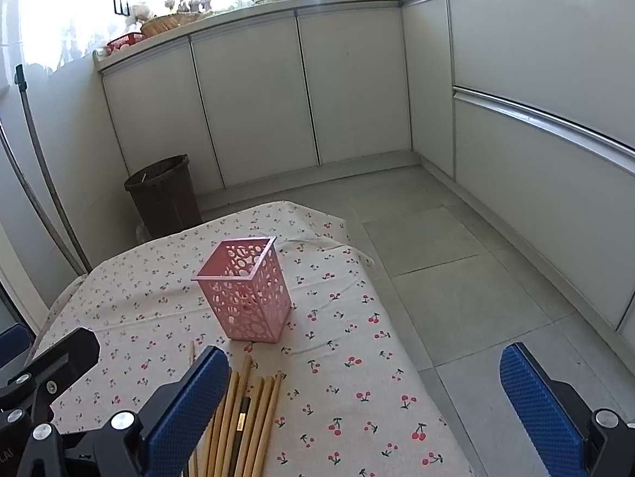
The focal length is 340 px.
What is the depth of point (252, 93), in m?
1.10
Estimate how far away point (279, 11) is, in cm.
95.4
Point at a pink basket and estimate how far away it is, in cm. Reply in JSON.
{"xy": [241, 280], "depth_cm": 31.2}
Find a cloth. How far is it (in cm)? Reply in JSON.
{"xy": [362, 450], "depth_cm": 25.8}
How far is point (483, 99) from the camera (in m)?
0.78
